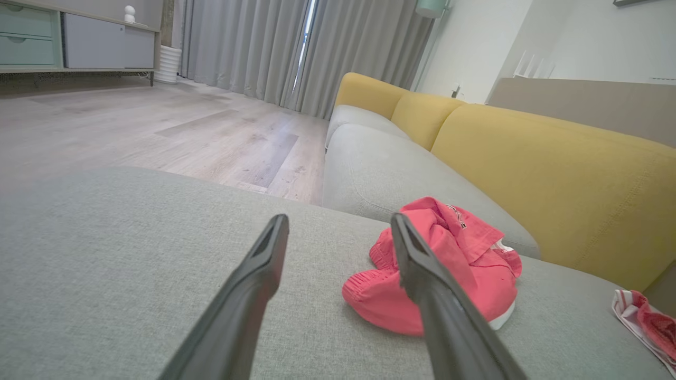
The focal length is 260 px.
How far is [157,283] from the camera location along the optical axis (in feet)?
0.672

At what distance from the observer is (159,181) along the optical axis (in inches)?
14.26

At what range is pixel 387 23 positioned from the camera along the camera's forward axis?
123.42 inches

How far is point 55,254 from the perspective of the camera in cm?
20.4

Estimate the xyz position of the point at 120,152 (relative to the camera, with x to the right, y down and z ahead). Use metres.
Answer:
(-0.992, -0.225, 1.134)

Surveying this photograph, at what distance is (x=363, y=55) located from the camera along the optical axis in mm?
3281

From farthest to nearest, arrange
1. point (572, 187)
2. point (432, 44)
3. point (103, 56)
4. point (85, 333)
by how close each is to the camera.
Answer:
point (432, 44)
point (103, 56)
point (572, 187)
point (85, 333)

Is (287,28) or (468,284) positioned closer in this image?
(468,284)

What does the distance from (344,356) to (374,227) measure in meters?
0.243

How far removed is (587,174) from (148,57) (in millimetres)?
3056

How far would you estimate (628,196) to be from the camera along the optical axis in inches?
22.75

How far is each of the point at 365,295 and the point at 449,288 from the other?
0.154 meters

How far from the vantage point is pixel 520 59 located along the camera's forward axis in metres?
1.616

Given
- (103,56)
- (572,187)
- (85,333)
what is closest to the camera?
(85,333)

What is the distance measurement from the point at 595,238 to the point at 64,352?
3.104 feet

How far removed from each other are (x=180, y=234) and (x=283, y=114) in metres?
2.931

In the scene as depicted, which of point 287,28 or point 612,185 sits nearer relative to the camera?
point 612,185

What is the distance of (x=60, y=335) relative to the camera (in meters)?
0.152

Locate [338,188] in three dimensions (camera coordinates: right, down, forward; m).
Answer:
(0.000, -0.041, 0.751)

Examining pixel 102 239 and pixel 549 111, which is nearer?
pixel 102 239

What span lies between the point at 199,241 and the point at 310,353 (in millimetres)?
159

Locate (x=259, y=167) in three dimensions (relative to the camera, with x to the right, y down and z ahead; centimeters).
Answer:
(-44.7, -19.9, 145.3)

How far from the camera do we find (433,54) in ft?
9.546
